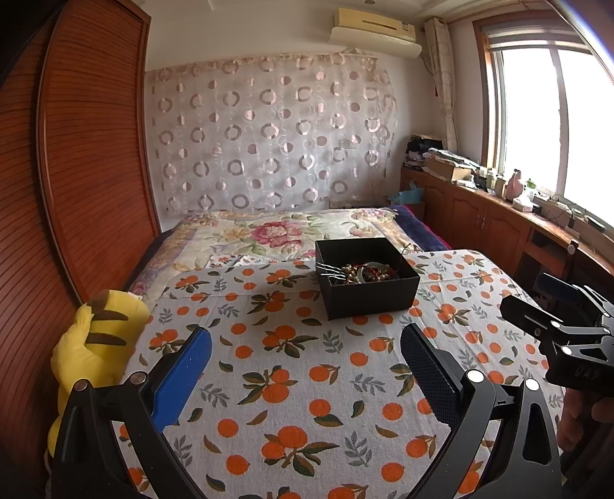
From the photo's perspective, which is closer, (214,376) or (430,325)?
(214,376)

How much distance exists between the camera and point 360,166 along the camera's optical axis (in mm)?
2071

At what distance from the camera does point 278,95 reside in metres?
1.665

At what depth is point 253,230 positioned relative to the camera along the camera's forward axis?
4.145 feet

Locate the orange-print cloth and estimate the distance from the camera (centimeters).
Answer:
(292, 384), 22.6 centimeters

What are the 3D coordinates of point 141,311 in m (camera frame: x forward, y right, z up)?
(0.453, -0.395, -0.121)

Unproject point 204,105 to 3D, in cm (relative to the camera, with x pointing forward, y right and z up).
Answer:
(158.9, -89.0, 135.8)

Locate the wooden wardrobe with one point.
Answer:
(77, 173)

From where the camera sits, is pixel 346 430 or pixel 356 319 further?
pixel 356 319

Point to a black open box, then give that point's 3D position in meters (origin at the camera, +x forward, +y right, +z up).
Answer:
(368, 294), at (0.293, 0.079, -0.042)

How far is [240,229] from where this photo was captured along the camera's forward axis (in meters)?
1.271

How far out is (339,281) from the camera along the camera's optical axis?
12.19 inches

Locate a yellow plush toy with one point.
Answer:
(96, 342)

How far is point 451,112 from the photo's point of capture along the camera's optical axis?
154.9 centimetres

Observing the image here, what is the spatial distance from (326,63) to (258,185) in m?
1.336

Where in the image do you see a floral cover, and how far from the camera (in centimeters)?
(276, 234), 120.6 centimeters

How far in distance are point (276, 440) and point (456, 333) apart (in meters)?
0.264

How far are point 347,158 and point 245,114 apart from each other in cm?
101.7

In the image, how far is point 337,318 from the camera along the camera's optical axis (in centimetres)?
31.0

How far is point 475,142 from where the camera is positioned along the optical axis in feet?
4.879

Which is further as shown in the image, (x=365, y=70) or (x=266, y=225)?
(x=365, y=70)

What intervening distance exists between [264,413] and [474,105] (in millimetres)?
2430
